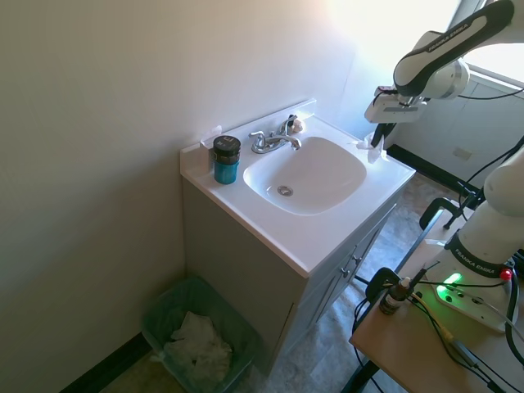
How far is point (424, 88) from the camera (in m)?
0.716
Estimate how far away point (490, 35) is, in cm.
58.3
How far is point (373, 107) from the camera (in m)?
0.869
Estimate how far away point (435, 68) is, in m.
0.670
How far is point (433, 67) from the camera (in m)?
0.671
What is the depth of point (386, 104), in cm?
86.4
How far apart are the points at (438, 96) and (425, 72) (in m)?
0.102
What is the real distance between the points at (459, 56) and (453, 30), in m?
0.052
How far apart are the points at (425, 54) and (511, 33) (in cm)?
14.8
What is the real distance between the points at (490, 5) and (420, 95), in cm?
20.5
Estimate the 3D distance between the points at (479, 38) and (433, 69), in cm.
9.3
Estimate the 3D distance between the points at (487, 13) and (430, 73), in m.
0.133
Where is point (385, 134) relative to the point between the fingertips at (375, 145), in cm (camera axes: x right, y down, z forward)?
1.6, -2.6, -3.8
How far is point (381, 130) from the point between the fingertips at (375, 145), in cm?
6.6
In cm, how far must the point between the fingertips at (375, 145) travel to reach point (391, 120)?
10.4
